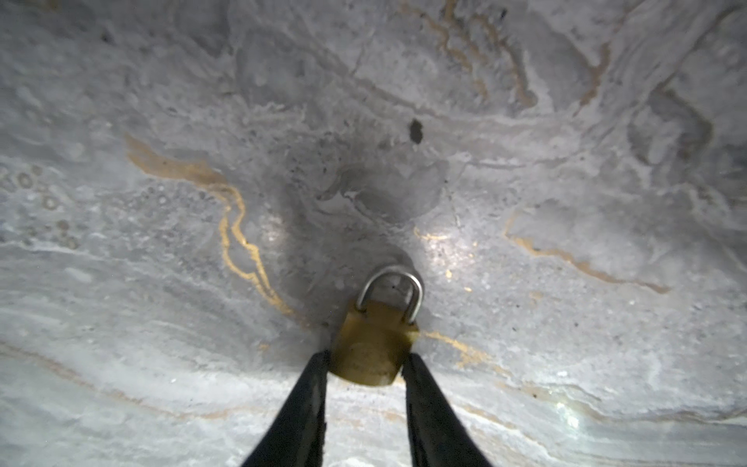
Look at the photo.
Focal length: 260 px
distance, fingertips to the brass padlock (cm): 2.2
